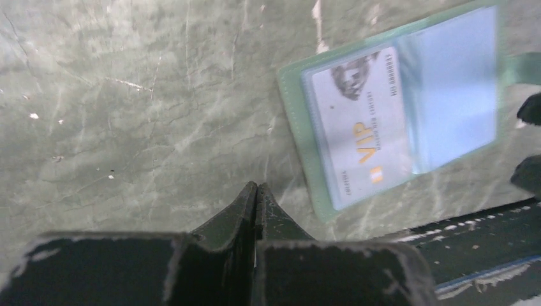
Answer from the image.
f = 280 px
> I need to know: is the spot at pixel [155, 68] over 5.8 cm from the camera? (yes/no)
yes
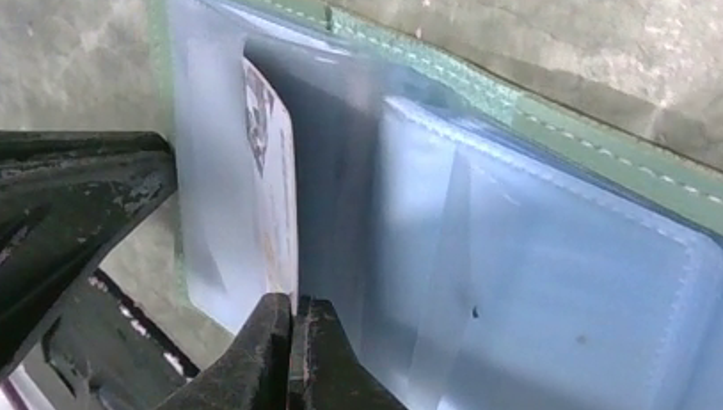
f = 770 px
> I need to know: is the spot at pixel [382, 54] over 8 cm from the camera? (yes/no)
yes
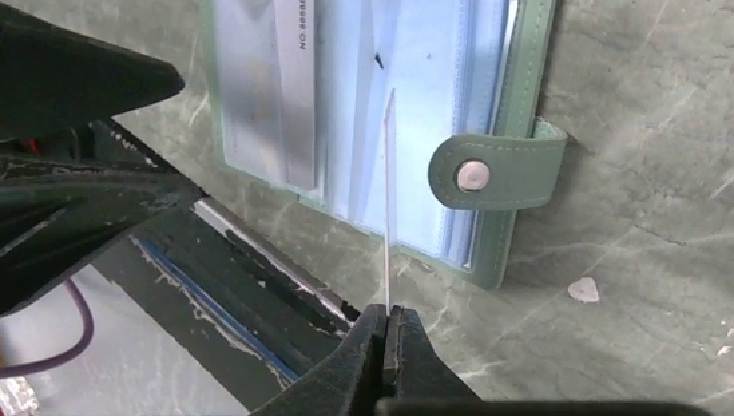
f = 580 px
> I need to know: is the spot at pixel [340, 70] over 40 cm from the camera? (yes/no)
no
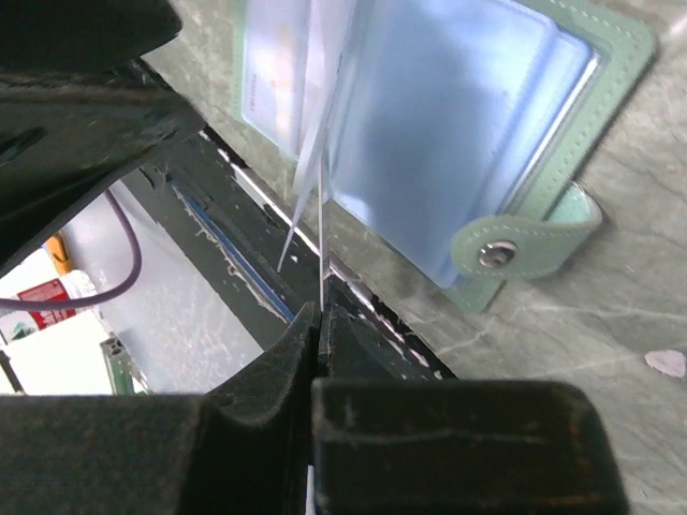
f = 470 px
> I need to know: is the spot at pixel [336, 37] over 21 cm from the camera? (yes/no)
no
